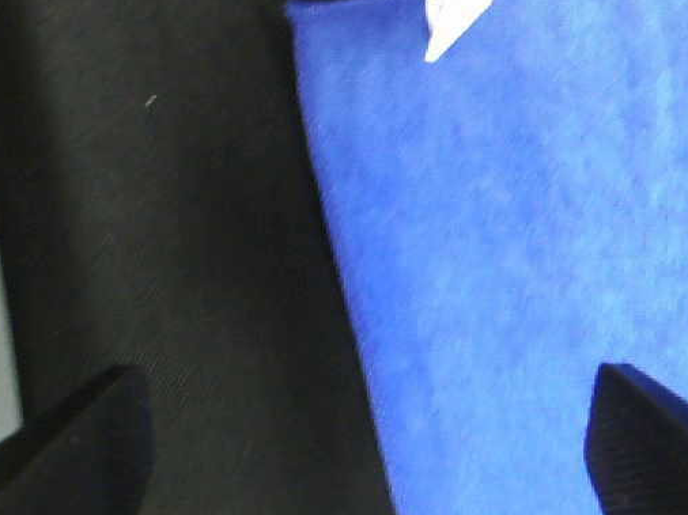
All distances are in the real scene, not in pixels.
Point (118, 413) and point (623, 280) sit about 9.1 in from each other.
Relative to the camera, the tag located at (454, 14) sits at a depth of 10.2 in.
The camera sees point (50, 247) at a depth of 10.3 in.
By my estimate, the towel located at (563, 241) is 10.8 in from the camera.
